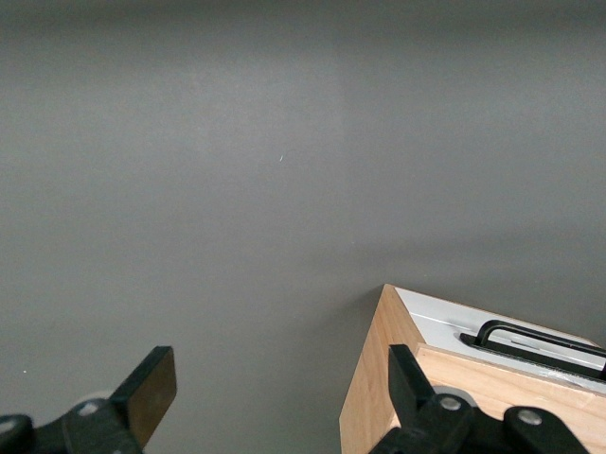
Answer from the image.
(1) From the wrist camera view, how far is the handle at [543, 336] from the fingertips? Answer in a sentence.
Solution: The straight-line distance between the gripper tips and the handle at [543, 336] is 38.7 centimetres.
